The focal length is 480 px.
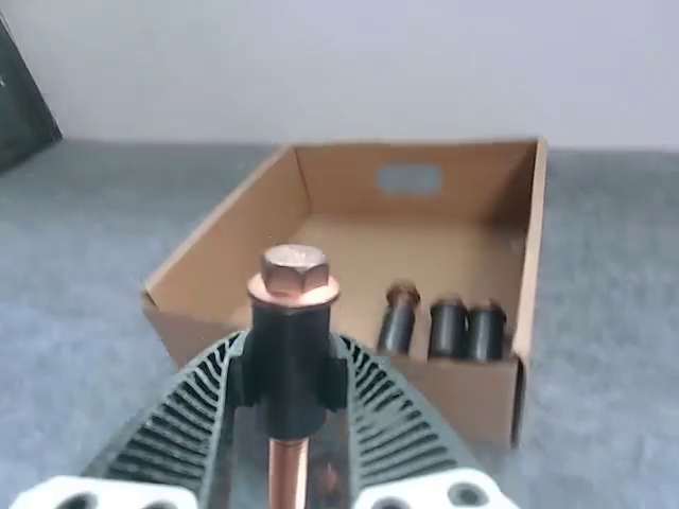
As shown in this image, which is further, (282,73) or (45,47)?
(45,47)

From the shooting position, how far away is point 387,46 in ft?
1.390

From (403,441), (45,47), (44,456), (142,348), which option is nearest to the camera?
(403,441)

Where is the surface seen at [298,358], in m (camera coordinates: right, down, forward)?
(-0.008, 0.025, 0.110)

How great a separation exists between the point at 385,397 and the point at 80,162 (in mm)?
620

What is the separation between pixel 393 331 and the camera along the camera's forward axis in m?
0.253

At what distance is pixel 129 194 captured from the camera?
1.629 ft

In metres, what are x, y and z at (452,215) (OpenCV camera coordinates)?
(0.087, -0.023, 0.350)

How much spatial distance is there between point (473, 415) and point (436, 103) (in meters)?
0.312

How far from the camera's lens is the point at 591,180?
367 millimetres

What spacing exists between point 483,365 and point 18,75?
69.4 centimetres

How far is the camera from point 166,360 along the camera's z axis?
0.970 ft

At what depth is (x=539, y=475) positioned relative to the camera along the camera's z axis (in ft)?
0.650

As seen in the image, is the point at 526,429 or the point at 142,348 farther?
the point at 142,348

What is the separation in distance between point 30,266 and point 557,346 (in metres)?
0.409

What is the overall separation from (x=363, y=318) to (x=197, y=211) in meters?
0.216

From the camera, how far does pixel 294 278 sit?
104 millimetres

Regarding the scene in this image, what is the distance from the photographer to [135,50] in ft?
1.770

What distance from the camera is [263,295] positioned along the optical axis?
108 millimetres

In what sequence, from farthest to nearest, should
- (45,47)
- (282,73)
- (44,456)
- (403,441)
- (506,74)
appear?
(45,47) → (282,73) → (506,74) → (44,456) → (403,441)

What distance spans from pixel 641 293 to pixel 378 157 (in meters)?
0.182

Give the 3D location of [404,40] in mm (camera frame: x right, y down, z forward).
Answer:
(62, -177, 416)

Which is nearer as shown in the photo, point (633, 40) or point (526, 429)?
point (526, 429)
